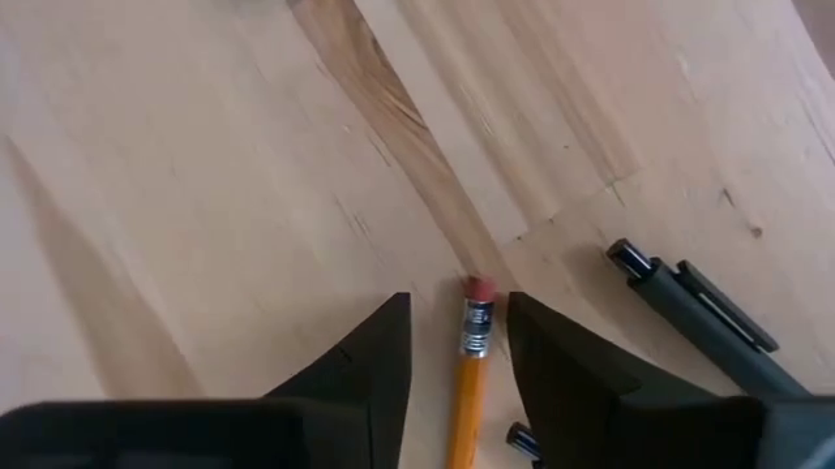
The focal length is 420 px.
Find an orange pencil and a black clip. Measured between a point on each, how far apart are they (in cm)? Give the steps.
Orange pencil: at (479, 287), depth ≈ 10.5 cm
Black clip: at (692, 279), depth ≈ 9.6 cm
Offset in the image plane ≈ 4.8 cm
Depth offset = 10.5 - 9.6 = 0.9 cm
Straight-line distance = √(offset in the image plane² + depth offset²) = √(4.8² + 0.9²) = 4.9 cm
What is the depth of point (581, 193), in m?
0.102
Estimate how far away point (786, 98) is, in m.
0.095
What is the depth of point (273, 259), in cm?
11.1
